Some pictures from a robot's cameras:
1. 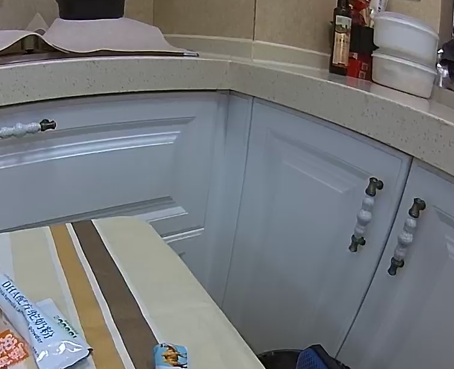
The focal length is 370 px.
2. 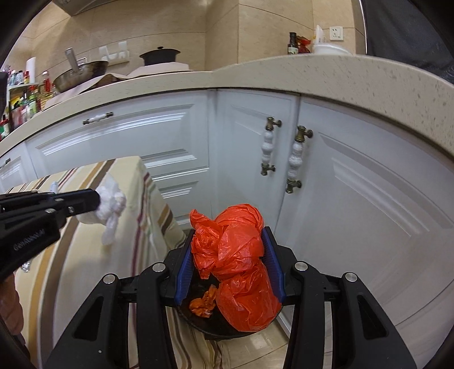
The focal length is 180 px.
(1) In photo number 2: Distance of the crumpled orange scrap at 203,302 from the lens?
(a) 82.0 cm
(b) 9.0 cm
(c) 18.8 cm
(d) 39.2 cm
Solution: d
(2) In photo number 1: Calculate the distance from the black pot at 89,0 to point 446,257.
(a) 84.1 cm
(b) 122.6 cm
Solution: a
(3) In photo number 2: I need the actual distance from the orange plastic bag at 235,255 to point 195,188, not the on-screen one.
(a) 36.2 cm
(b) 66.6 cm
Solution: b
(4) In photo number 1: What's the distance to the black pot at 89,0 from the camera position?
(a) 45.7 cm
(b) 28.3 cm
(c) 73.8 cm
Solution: c
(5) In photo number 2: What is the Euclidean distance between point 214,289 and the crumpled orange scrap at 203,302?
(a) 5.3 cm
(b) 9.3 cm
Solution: a
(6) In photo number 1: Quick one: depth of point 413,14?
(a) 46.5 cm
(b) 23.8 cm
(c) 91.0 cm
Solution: c
